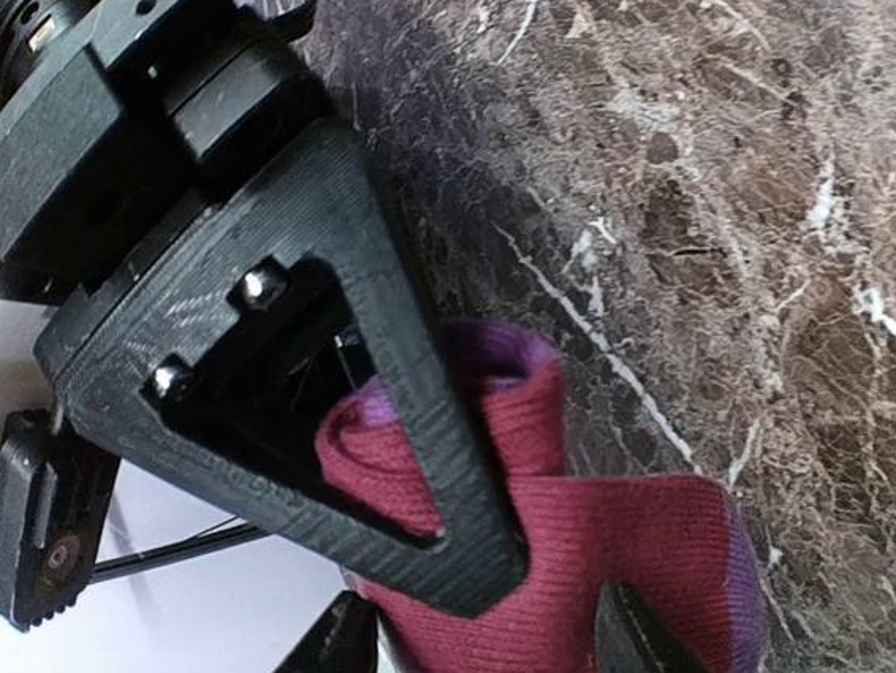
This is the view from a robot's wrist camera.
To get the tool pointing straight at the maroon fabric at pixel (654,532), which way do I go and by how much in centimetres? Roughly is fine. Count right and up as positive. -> 3, 1
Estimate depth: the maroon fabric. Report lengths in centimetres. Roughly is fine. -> 9
